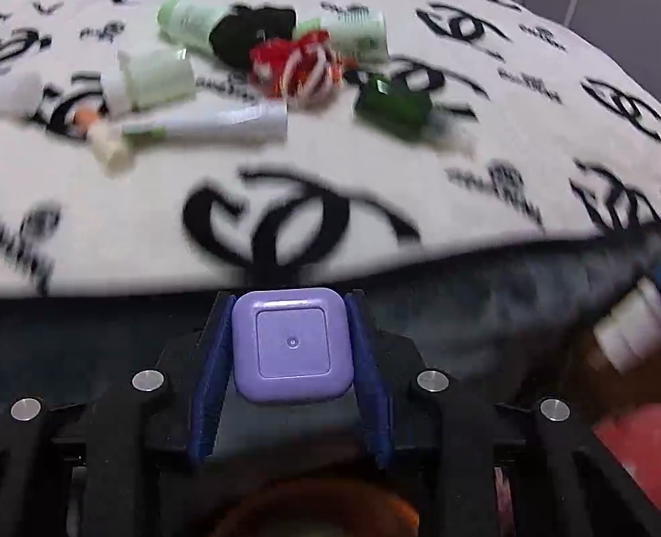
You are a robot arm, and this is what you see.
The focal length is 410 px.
Would you say the spot at 27,230 or the spot at 380,506 is farther from the camera?
the spot at 380,506

Depth reading at the purple square box, in mm?
106mm

What's the camera's distance to the spot at 278,202, in mm?
224mm

